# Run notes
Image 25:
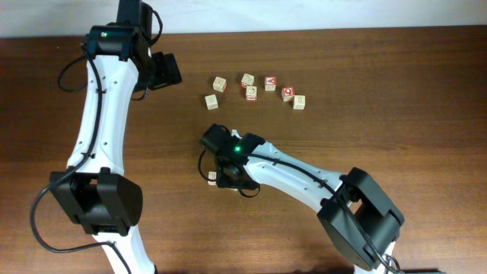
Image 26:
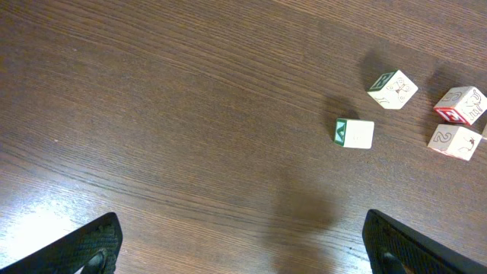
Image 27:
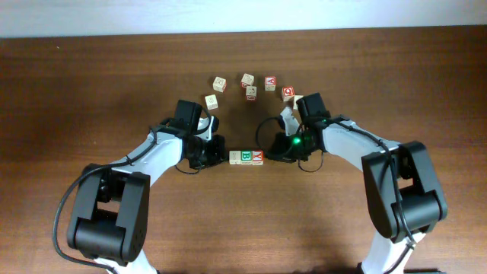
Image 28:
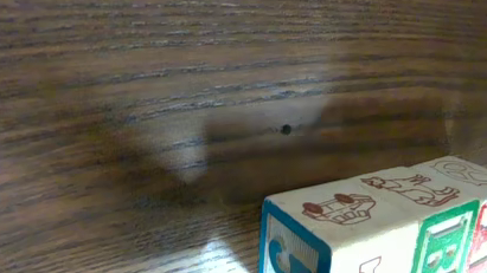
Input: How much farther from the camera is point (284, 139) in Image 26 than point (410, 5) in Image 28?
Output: 18.2cm
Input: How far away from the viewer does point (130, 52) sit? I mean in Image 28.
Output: 8.2cm
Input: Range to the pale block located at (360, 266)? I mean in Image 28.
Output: 8.6cm
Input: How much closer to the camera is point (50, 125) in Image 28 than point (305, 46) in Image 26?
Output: 20.8cm
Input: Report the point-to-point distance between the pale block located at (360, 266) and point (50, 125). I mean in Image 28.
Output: 7.2cm
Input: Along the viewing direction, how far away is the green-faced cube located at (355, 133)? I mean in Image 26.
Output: 26.8cm
